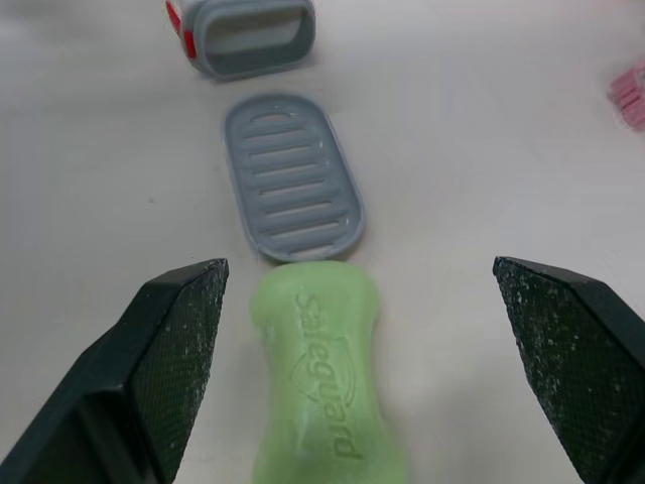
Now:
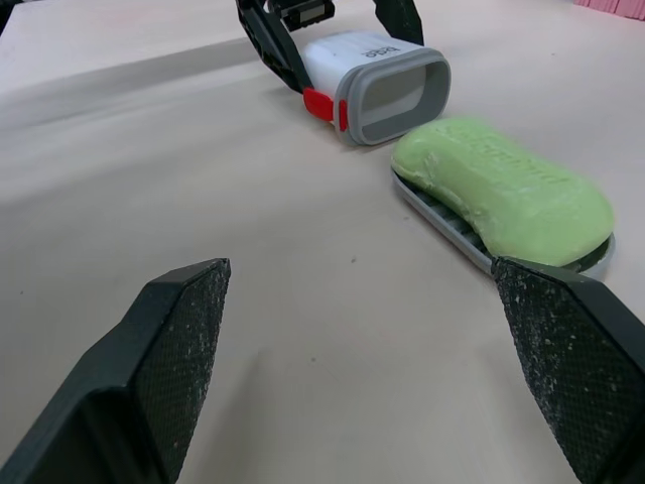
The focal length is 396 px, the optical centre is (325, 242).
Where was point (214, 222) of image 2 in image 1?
[70, 124]
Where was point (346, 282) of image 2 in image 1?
[155, 217]
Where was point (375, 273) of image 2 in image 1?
[183, 214]
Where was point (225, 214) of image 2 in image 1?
[84, 117]
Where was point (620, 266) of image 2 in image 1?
[375, 259]
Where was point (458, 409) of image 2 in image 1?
hidden
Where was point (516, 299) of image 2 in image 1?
on the gripper
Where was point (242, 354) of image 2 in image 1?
[44, 262]
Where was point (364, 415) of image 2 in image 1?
hidden
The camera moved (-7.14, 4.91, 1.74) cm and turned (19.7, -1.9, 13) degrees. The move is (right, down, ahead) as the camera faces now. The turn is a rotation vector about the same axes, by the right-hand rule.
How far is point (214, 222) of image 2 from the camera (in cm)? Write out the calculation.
Same point in image 1: (70, 124)
Lens distortion: small
Corrected for the turn = (70, 124) rotated by (-19.7, 1.9, -13) degrees = (88, 319)
Shift in x = 88 − 214 = -126 px
Pixels from centre = 88 − 325 = -237 px
Depth = (focal length × move right − pixels from centre × move ahead) / shift = (396 × (-7.14) − (-237) × 1.74) / (-126) = (-2827.44 − (-412.38)) / (-126) = -2415.06 / (-126) = 19.2 cm
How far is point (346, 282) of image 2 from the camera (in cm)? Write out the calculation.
Same point in image 1: (155, 217)
Lens distortion: small
Corrected for the turn = (155, 217) rotated by (-19.7, 1.9, -13) degrees = (176, 394)
Shift in x = 176 − 346 = -170 px
Pixels from centre = 176 − 325 = -149 px
Depth = (focal length × move right − pixels from centre × move ahead) / shift = (396 × (-7.14) − (-149) × 1.74) / (-170) = (-2827.44 − (-259.26)) / (-170) = -2568.18 / (-170) = 15.1 cm
